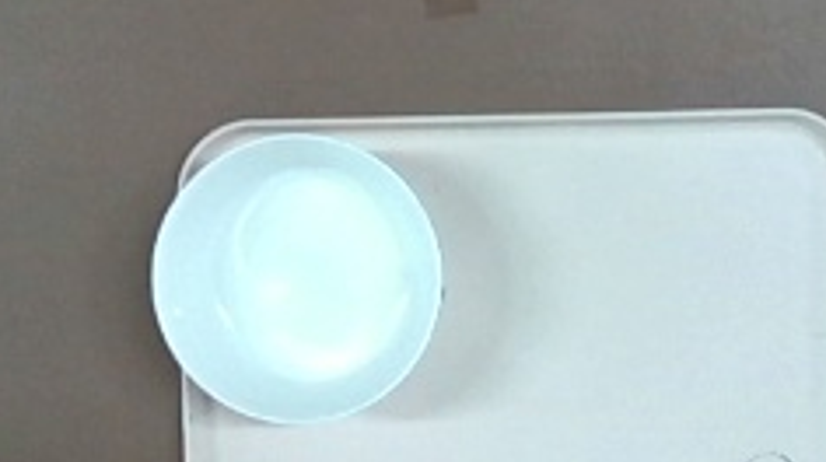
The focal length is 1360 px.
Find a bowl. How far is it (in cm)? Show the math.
Pixel: (299, 260)
Opposite edges: (152, 278), (439, 278)
Size in the image = 439 − 152 = 287 px
Real size ≈ 12.1 cm
Distance from the camera = focal length × real size ÷ size in the image = 1360 × 12.1 ÷ 287 = 57.3 cm
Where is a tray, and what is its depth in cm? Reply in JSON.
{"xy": [624, 421], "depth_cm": 61.3}
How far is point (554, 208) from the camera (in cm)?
61.2
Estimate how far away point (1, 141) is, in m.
0.610
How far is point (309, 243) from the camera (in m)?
0.593
